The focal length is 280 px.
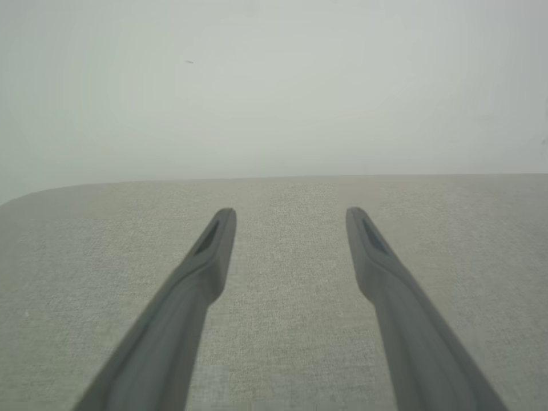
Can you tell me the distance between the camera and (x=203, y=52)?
51.1 centimetres

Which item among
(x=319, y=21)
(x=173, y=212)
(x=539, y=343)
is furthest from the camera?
(x=319, y=21)

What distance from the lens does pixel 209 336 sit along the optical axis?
0.218 metres

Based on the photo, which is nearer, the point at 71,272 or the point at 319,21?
the point at 71,272

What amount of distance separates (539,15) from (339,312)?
0.710 metres

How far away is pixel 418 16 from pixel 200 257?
24.19 inches

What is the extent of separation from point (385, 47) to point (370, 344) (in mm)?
528

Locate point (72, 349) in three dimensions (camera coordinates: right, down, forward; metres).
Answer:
(-0.147, 0.105, 0.215)

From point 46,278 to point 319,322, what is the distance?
25.7 centimetres

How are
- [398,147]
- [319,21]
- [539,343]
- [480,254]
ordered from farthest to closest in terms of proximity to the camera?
[398,147] → [319,21] → [480,254] → [539,343]

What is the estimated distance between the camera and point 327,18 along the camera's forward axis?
1.583ft

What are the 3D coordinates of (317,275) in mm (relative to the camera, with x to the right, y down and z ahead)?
(41, 65, 263)

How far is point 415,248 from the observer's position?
29.0 cm

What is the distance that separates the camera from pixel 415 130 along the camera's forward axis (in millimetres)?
594

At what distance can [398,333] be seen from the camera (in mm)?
61

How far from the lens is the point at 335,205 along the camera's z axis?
1.200ft

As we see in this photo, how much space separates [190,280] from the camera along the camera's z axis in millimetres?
77

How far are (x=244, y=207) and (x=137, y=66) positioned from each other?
36.6cm

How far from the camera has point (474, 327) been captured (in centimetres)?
21.2

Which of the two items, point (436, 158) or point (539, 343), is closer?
point (539, 343)

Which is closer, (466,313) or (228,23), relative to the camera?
(466,313)

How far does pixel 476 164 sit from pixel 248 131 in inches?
21.90

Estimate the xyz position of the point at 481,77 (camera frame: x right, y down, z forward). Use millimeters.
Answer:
(439, -271, 537)
